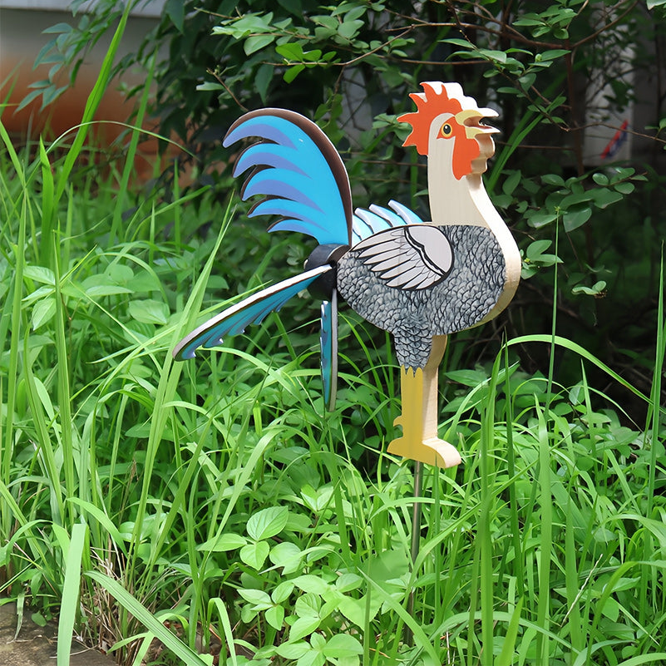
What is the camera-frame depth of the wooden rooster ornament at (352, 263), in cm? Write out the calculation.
Edge pixels: (424, 81), (424, 464)
True size across the line of sight ≈ 29.3 cm
Apparent size = 464 - 81 = 383 px
Focal length ≈ 2730 px
Depth = focal length × true size / apparent size = 2730 × 29.3 / 383 = 208.8 cm
